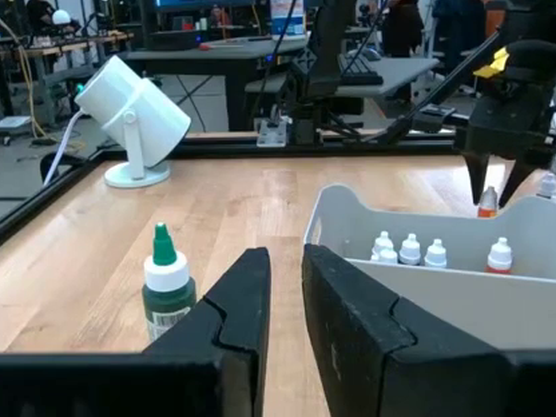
Would a gripper entering from the right border of the photo reach the green-capped bottle at pixel column 171, row 285 sooner than one entering from the left border?

no

Gripper's trailing side when heading for the green-capped bottle at pixel column 171, row 285, camera view: right or left?

right

